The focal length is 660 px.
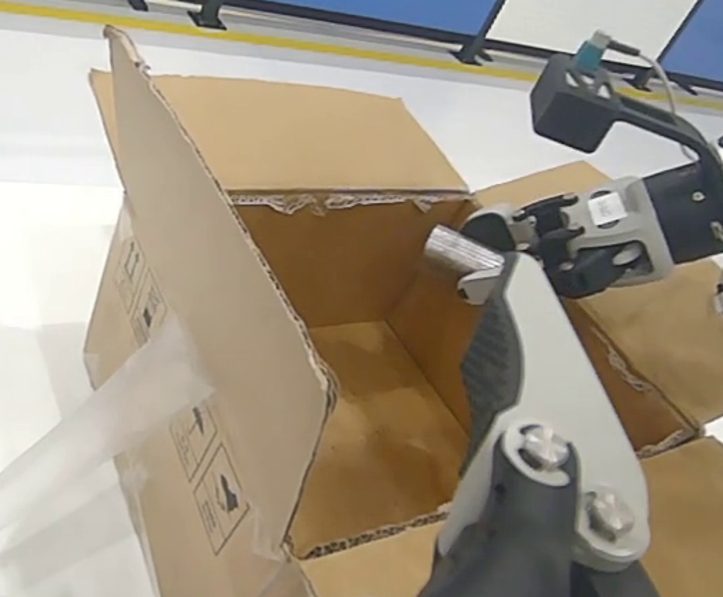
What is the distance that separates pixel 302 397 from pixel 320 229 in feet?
0.962

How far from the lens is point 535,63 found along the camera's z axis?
11.939 ft

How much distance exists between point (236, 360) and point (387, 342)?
38.1 cm

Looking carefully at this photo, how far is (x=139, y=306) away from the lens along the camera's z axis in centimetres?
36.2

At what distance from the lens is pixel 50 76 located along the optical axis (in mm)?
1795

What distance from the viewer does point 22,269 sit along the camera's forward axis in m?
0.502

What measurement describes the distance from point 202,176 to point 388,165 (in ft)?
1.044

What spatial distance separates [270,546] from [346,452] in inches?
9.75

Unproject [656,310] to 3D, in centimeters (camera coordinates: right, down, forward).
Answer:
(19.8, 0.6, 52.3)

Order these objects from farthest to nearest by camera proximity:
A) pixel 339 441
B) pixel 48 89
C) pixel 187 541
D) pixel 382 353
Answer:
pixel 48 89, pixel 382 353, pixel 339 441, pixel 187 541

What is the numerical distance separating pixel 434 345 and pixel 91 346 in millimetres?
296

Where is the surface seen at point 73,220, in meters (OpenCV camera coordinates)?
(-0.262, -0.071, 0.570)

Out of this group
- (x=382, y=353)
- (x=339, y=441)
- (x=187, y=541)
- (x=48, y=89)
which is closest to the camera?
(x=187, y=541)

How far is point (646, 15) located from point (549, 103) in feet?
12.803

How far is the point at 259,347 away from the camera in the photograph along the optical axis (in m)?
0.236

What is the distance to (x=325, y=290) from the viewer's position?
22.14 inches

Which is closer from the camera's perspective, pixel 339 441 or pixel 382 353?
pixel 339 441

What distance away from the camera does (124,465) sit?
0.429 metres

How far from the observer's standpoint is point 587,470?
9.8cm

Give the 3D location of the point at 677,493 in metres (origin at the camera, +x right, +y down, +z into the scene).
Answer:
(0.152, 0.096, 0.383)

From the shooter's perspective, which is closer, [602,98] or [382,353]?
[602,98]

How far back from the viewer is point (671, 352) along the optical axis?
50.2cm
